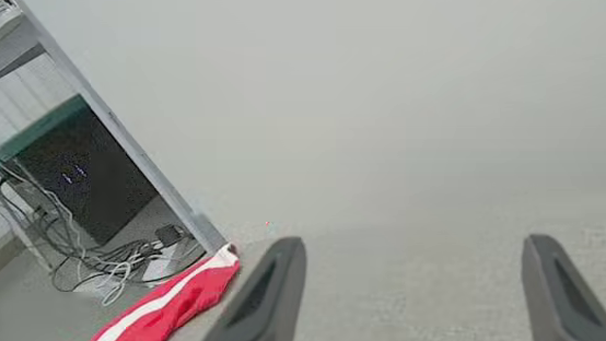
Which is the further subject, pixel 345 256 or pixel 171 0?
pixel 171 0

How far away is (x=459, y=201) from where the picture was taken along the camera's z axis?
83.5 cm

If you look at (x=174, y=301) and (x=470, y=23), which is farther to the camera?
(x=470, y=23)

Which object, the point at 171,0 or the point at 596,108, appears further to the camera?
the point at 171,0

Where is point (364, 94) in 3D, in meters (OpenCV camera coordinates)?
(0.094, -0.114, 0.813)

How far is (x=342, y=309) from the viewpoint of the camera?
41.5 centimetres

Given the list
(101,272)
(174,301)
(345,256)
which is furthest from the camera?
(101,272)

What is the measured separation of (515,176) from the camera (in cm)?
75.1

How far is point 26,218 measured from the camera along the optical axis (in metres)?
2.09

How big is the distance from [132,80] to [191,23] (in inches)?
8.76

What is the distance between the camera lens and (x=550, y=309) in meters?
0.08

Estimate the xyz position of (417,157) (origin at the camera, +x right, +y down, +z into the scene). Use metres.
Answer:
(0.178, -0.020, 0.829)

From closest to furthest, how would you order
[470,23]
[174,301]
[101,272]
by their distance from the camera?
[174,301] < [470,23] < [101,272]

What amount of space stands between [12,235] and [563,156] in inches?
106.16

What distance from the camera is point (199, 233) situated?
1320 mm

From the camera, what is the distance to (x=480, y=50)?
2.198 ft

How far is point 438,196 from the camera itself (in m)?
0.85

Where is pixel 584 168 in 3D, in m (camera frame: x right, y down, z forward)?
(0.381, -0.004, 0.682)

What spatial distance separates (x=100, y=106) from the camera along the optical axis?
1.18 meters

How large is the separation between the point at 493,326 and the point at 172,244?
5.158ft

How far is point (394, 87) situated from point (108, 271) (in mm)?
1396

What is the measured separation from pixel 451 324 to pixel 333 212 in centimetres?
68.6

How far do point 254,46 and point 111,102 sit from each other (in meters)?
0.42
